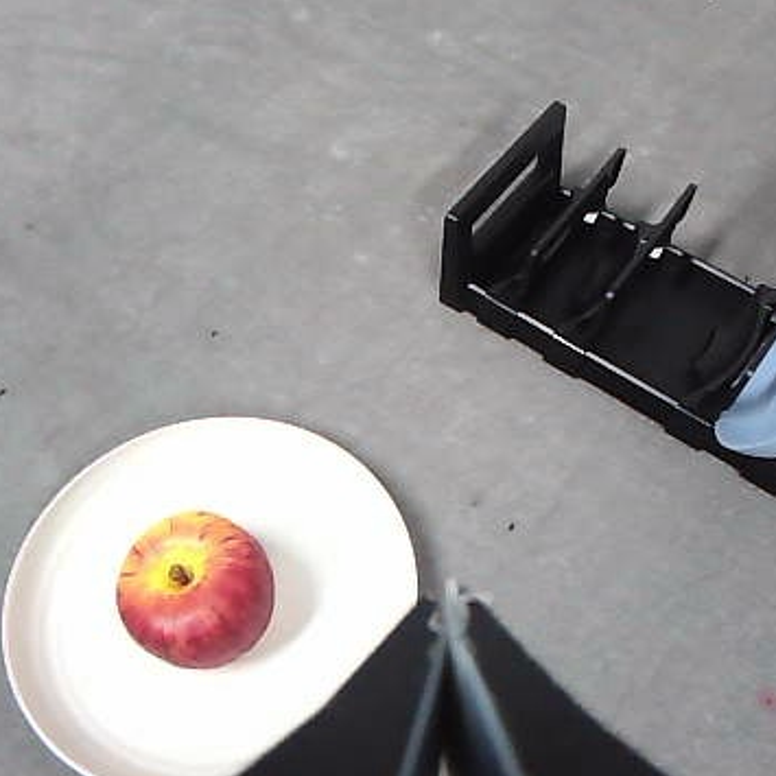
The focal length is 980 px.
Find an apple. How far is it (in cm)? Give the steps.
Pixel: (195, 584)
Endpoints: (127, 555), (266, 624)
Apparent size = sqrt((266 - 127)**2 + (624 - 555)**2) = 155 px
Actual size ~ 7.2 cm
Depth = focal length * actual size / apparent size = 980 * 7.2 / 155 = 45.5 cm
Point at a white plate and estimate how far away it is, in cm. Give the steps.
Pixel: (162, 731)
Endpoints: (46, 743), (341, 448)
Apparent size = sqrt((341 - 46)**2 + (743 - 448)**2) = 417 px
Actual size ~ 20.3 cm
Depth = focal length * actual size / apparent size = 980 * 20.3 / 417 = 47.7 cm
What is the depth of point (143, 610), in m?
0.441
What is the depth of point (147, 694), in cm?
47.9
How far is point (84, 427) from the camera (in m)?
0.556
